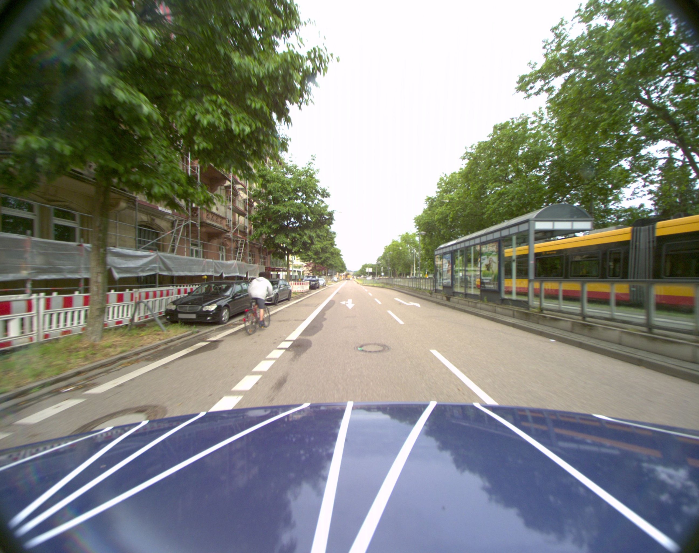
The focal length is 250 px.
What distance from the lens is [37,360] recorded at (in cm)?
437

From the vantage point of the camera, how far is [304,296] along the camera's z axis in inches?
820

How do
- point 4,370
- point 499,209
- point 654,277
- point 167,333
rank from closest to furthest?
point 4,370 → point 167,333 → point 654,277 → point 499,209

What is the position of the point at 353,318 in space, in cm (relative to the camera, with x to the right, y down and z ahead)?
(13, 158, 999)

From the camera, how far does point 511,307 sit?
26.1ft

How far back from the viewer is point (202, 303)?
319 inches

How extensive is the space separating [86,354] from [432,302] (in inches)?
524

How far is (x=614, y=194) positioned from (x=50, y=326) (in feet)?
130

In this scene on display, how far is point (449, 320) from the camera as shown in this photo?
340 inches

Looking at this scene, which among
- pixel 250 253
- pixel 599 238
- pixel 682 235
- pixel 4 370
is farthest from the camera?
pixel 250 253

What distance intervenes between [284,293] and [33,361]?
1130cm

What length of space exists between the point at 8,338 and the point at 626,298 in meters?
20.0

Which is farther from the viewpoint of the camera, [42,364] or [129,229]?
[129,229]

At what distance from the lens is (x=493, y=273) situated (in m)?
9.14

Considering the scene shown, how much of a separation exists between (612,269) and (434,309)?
7471mm

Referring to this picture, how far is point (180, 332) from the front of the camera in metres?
6.69

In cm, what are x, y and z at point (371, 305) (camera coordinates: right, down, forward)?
(116, 144, 1361)

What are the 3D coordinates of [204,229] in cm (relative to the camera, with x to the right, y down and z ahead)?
(-811, -271, 1355)

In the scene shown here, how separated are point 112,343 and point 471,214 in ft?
108

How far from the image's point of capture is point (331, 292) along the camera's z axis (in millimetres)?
24914

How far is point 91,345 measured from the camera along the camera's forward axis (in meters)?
4.90

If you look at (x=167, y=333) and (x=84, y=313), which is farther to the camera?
(x=167, y=333)
